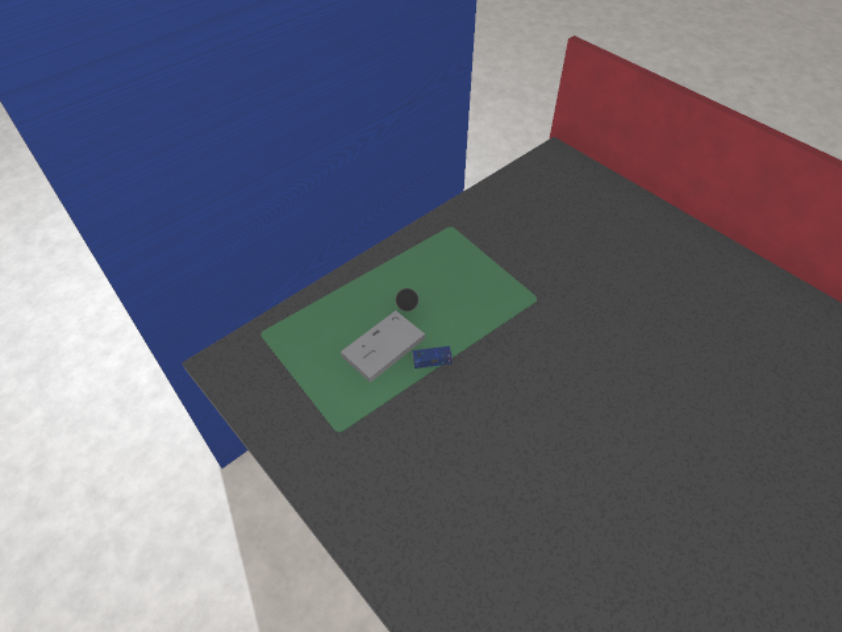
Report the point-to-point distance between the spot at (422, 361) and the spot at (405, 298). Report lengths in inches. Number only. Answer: 5
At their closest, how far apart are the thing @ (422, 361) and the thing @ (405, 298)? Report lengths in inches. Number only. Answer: 4
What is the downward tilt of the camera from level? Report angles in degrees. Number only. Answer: 51
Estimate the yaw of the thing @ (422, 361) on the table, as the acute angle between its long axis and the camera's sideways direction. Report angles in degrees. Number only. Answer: 9
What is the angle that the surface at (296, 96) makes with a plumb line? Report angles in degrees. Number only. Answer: 0
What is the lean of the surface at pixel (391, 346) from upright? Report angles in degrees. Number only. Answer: 90
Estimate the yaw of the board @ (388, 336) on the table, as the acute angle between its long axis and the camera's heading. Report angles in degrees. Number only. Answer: 45
